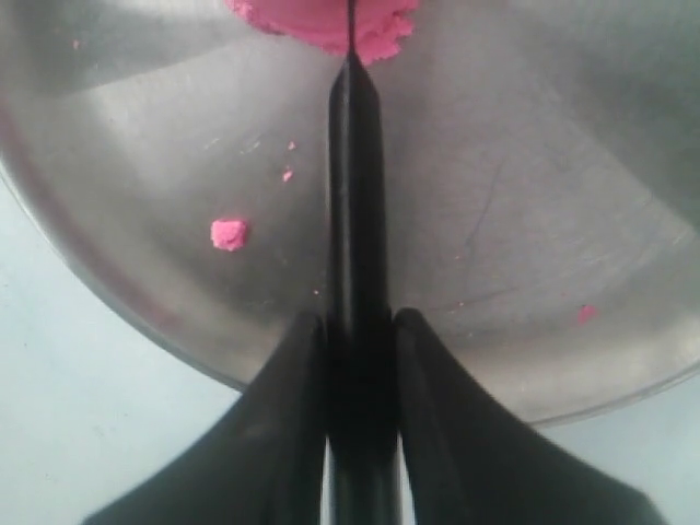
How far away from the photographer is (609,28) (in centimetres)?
13.8

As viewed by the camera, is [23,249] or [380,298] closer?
[380,298]

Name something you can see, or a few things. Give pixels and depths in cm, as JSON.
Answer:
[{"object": "dough", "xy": [317, 19], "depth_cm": 12.9}, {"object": "plate", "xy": [229, 233], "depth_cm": 14.8}, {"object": "knife", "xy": [354, 165], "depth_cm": 12.4}]

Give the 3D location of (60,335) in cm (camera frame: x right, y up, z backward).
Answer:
(-8.6, -2.9, -16.3)

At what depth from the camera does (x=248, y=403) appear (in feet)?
0.276

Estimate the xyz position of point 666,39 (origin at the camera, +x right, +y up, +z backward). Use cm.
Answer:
(8.0, 5.0, -13.8)

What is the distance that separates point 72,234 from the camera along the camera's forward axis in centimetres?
14.5

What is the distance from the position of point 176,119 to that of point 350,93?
49 millimetres

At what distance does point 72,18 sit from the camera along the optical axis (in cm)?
14.0

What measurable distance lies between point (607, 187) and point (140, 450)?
158mm

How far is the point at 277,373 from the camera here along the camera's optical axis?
0.093 metres

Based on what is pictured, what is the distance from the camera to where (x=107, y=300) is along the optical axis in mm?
148

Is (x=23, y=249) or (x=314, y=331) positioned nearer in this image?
(x=314, y=331)

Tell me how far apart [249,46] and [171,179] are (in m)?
0.041

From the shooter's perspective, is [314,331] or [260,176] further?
[260,176]

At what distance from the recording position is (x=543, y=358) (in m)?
0.150

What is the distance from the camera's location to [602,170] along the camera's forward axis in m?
0.145
